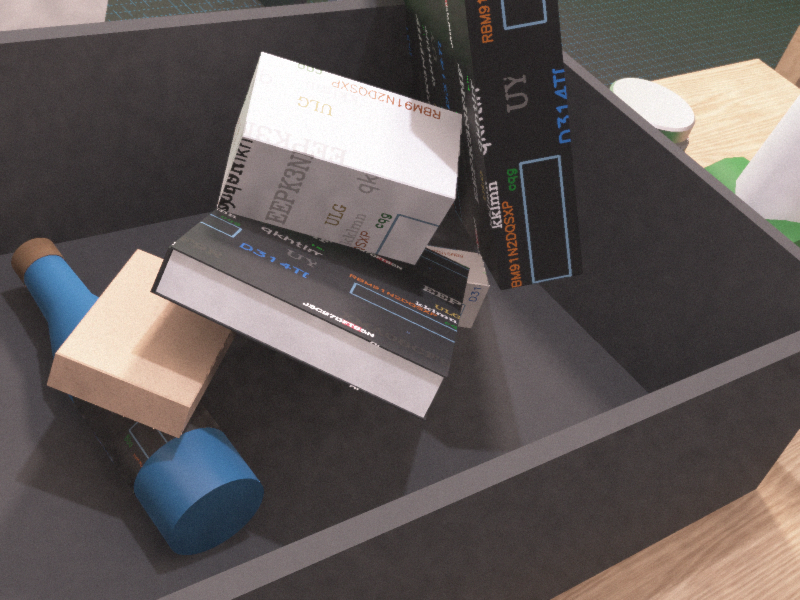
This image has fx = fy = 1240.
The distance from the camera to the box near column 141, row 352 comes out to 67.9 cm.
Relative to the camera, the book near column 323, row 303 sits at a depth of 66.8 cm.
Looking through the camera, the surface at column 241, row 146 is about 69.2 cm away.
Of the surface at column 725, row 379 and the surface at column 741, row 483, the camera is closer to the surface at column 725, row 379.
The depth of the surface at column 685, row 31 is 385.3 cm.
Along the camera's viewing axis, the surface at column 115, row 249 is 87.6 cm out.
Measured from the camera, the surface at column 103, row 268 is 85.7 cm away.
